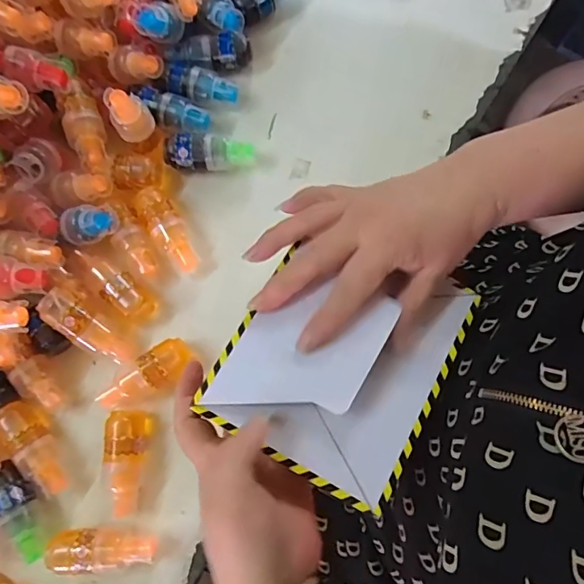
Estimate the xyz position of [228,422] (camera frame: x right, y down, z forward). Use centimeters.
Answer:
(-3.9, 7.9, 29.7)

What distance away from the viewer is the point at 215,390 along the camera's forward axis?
0.298m

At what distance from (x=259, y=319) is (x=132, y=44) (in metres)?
0.290

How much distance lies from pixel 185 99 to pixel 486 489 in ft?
1.255

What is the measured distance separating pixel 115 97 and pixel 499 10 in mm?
373

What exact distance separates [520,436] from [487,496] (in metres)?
0.031

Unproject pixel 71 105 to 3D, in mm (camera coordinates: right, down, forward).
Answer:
(-182, -154, 402)

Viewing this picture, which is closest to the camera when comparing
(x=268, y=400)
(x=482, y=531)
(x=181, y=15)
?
(x=482, y=531)

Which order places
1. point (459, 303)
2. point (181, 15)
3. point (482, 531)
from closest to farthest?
point (482, 531) → point (459, 303) → point (181, 15)

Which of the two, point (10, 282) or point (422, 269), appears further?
point (10, 282)

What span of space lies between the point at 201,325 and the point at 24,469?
17.1 centimetres

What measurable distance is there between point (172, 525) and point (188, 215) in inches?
10.04

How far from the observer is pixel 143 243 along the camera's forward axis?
0.407 m

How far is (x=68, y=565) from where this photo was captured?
1.164ft

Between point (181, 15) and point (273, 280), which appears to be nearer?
point (273, 280)

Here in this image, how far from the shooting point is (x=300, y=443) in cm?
29.7

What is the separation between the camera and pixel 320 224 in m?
0.314

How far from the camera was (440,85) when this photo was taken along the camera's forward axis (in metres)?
0.455

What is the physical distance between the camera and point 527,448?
221 mm

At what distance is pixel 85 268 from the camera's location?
0.414 metres

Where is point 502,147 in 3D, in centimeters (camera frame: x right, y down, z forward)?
(13.6, -9.4, 31.6)

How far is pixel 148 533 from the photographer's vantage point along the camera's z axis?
1.216 ft

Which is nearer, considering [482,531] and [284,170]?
[482,531]
